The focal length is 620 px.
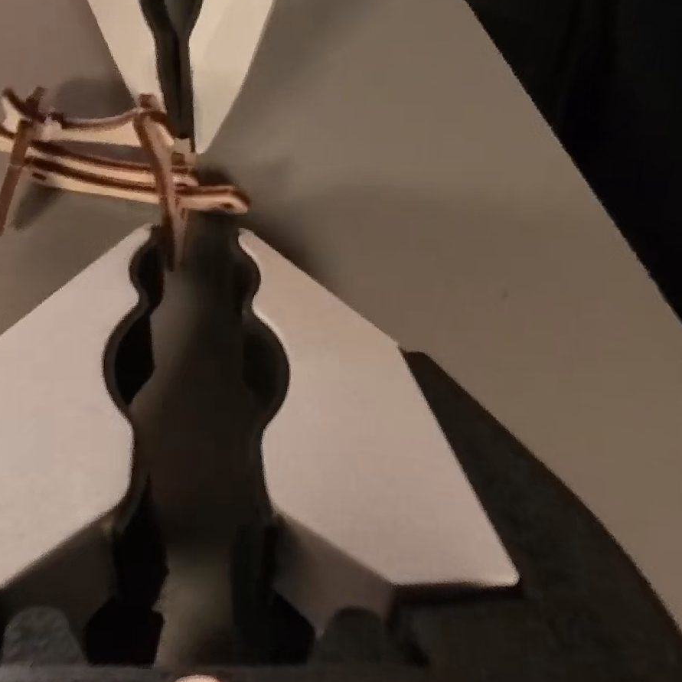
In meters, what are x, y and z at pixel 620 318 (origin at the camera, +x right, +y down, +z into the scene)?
(0.065, -0.006, 0.173)

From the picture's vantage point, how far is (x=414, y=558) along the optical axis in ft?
0.23

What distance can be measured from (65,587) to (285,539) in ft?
0.08

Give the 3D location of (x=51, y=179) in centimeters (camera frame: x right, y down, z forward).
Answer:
(-7.1, -3.9, 13.7)

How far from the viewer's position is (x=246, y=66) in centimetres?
13.5

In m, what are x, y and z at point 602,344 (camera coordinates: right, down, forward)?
(0.060, 0.000, 0.170)

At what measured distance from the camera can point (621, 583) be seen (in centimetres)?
7.5

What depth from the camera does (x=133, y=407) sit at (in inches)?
5.37

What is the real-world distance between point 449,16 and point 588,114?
118 mm

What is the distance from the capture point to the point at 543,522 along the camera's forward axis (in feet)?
0.26

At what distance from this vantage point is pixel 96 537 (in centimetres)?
6.5

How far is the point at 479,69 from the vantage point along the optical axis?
18.1cm

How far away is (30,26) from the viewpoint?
149 millimetres

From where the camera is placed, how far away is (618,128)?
10.73 inches
